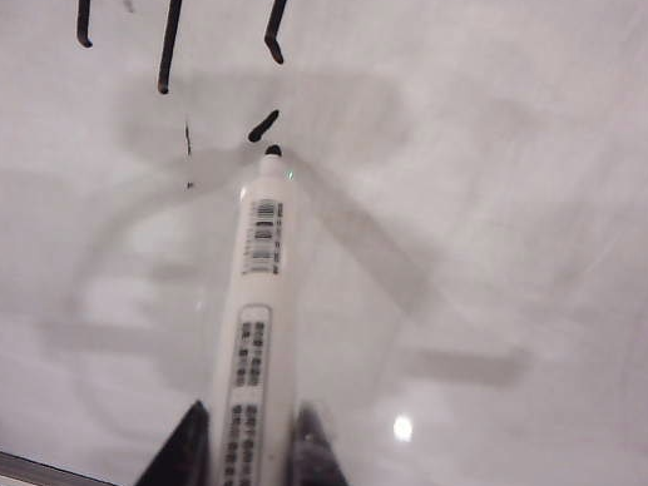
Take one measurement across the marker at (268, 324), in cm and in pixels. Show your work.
Physical span ≈ 1.3 cm
Endpoints: (222, 323), (294, 325)
Span in the image = √((294 - 222)² + (325 - 323)²) = 72 px
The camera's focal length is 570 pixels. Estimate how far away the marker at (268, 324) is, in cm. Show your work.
Depth = focal length · physical span / span in the image = 570 · 1.3 / 72 = 10.3 cm
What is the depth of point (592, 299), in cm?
18.7
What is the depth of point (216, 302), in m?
0.208
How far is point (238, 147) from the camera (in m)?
0.169
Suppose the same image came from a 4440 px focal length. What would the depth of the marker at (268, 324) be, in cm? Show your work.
Depth = focal length · physical span / span in the image = 4440 · 1.3 / 72 = 80.2 cm
